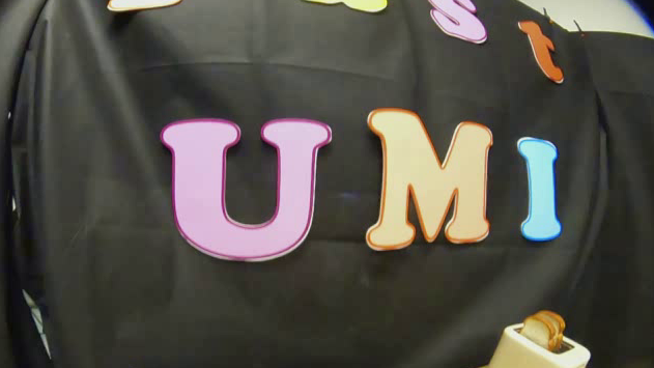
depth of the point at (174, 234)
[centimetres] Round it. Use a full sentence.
By my estimate, the point at (174, 234) is 53cm from the camera.
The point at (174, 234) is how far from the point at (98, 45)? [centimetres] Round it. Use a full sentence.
The segment joining the point at (98, 45) and the point at (174, 234) has a length of 47cm.
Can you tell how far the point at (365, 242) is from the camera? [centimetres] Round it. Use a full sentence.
The point at (365, 242) appears at a camera distance of 61cm.
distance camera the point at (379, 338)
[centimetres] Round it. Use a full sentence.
The range from the camera to the point at (379, 338) is 63cm.
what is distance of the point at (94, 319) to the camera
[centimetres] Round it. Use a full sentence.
The camera depth at the point at (94, 319) is 41cm.
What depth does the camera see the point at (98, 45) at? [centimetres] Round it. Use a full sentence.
Looking through the camera, the point at (98, 45) is about 50cm away.
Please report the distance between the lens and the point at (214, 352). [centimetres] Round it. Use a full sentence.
The point at (214, 352) has a depth from the camera of 52cm.
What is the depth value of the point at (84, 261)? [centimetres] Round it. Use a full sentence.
Relative to the camera, the point at (84, 261) sits at a depth of 42cm.
